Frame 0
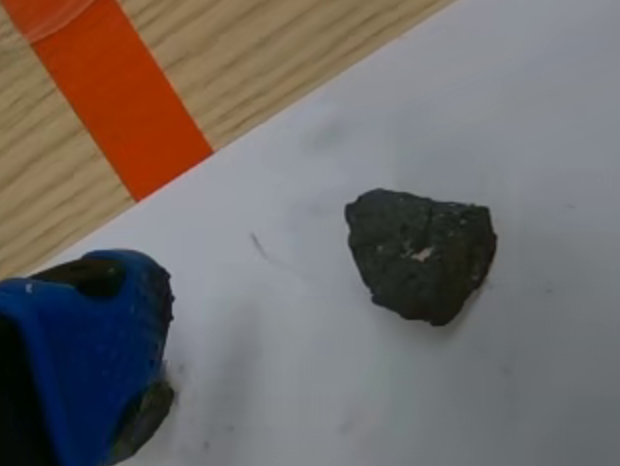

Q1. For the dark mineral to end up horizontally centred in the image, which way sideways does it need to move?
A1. left

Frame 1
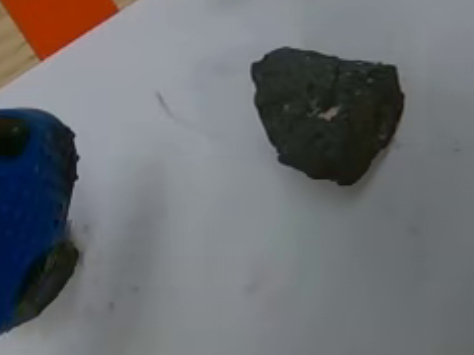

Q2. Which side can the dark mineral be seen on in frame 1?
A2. right

